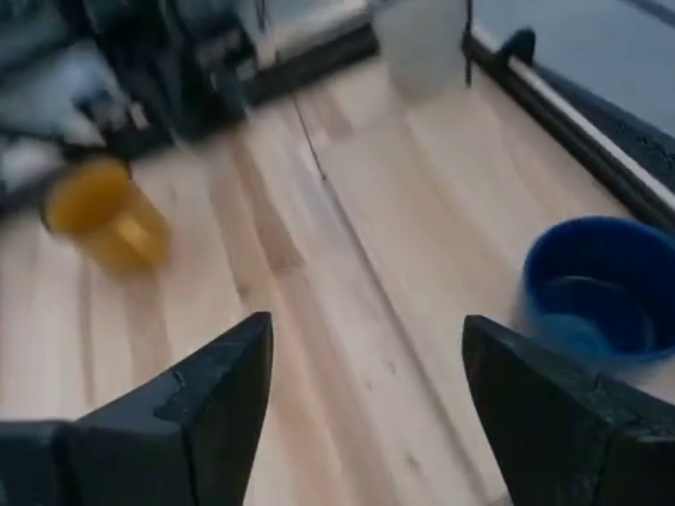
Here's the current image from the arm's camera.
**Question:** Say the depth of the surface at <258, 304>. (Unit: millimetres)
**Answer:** Approx. 509 millimetres

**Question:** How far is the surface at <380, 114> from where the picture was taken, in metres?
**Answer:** Approx. 0.635 metres

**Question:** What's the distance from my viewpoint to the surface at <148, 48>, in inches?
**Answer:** Approx. 17.1 inches

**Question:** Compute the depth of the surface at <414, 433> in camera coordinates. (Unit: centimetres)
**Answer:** Approx. 40.0 centimetres

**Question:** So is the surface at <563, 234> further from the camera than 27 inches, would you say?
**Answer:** No

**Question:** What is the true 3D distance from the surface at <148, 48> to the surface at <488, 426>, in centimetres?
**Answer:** Approx. 46.5 centimetres

